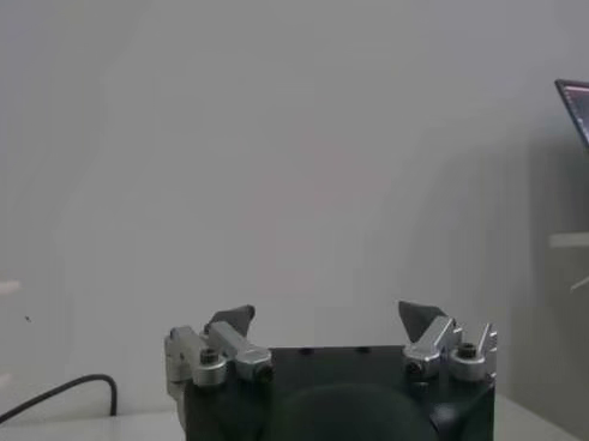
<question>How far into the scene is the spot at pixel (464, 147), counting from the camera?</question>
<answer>about 24.2 in</answer>
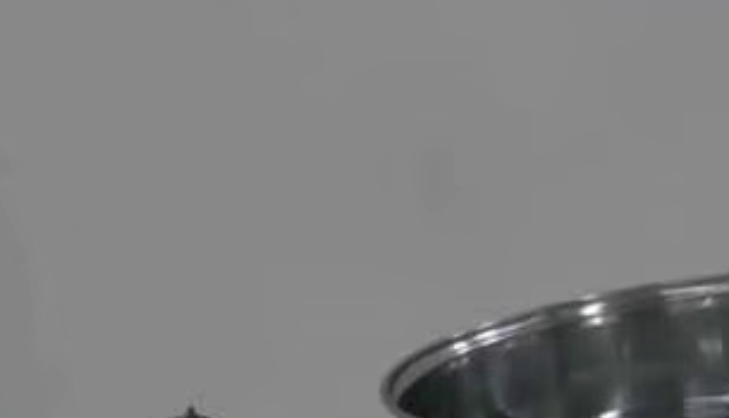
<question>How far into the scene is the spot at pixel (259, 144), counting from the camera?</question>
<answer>about 24.7 in</answer>
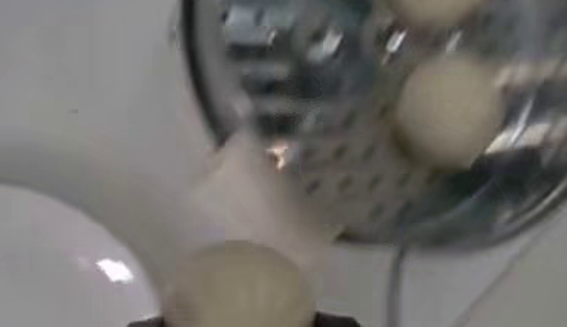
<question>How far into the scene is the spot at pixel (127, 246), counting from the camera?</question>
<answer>about 17.6 in</answer>
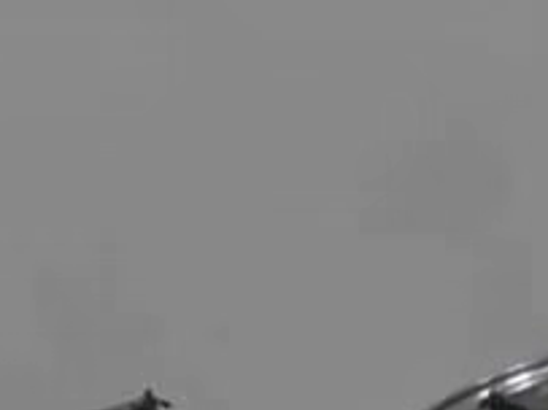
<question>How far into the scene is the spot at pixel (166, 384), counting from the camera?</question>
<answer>about 25.2 in</answer>
